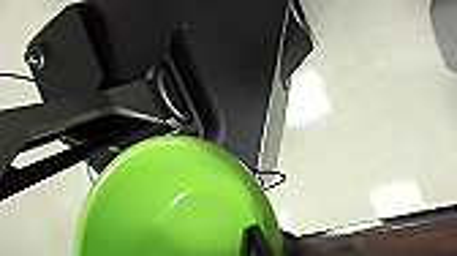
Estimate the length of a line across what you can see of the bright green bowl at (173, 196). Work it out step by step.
True size ~ 12.5 cm
Endpoints: (88, 196), (265, 196)
Apparent size = 265 - 88 = 177 px
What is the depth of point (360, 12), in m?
0.636
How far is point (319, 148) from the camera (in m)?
0.750
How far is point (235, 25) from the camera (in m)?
0.439
